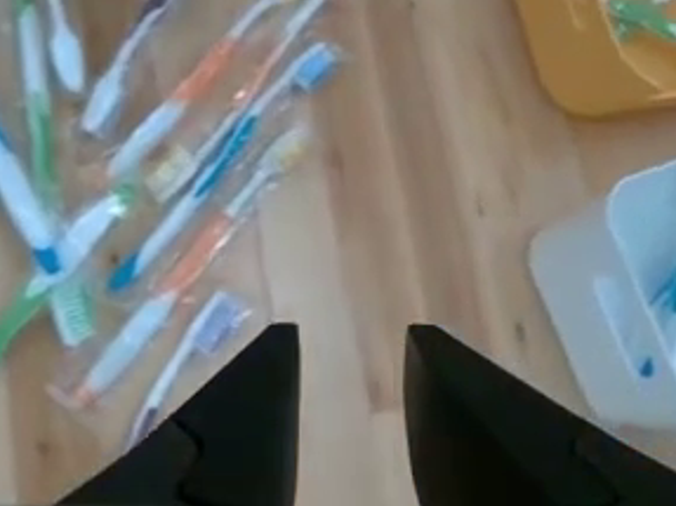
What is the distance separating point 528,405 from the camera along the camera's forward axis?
8.0 cm

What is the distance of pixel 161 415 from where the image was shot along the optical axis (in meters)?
0.358

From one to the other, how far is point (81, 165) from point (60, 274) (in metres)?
0.062

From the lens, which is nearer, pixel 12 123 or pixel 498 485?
pixel 498 485

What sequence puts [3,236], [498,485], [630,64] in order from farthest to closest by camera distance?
[630,64] → [3,236] → [498,485]

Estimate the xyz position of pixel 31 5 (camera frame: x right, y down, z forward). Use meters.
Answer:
(-0.158, -0.128, 0.378)

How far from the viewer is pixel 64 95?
1.234 ft

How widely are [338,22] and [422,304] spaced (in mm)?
173

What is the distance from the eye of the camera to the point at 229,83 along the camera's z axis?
40.9 centimetres

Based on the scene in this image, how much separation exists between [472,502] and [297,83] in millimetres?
364

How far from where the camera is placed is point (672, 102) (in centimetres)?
50.2

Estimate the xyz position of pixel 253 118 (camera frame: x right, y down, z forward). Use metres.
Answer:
(-0.046, -0.072, 0.406)

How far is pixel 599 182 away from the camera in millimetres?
500

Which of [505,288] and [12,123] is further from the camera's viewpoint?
[505,288]

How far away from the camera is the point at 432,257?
439 millimetres

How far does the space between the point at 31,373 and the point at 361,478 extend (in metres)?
0.170

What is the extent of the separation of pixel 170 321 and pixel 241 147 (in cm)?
9.9

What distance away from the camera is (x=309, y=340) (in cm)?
39.9

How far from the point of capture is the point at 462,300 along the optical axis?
0.441 m

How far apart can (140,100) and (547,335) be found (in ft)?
0.877

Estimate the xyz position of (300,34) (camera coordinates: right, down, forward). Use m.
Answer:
(-0.022, -0.125, 0.430)

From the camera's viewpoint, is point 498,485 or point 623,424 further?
point 623,424

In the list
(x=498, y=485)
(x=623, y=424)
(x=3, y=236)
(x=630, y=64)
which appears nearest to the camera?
(x=498, y=485)
